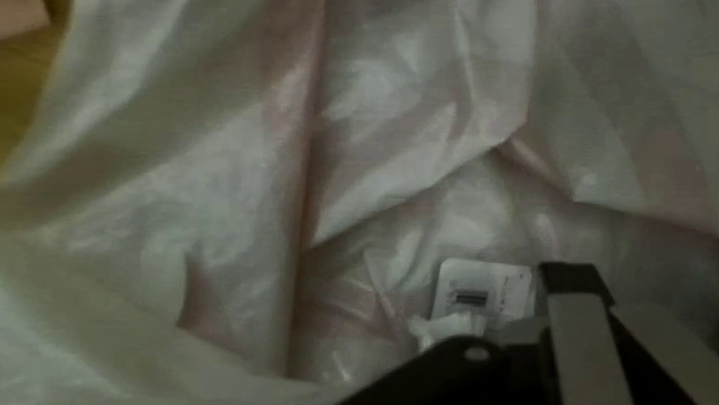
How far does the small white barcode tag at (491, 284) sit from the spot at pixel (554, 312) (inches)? 2.8
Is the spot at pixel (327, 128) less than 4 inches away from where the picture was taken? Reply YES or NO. NO
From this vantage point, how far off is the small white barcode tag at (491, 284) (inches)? 8.1
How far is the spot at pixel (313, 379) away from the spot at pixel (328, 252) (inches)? 1.6
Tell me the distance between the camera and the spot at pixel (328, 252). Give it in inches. 8.0
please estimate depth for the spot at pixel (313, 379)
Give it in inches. 8.2
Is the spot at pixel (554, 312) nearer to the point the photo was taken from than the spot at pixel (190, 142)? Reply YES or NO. YES
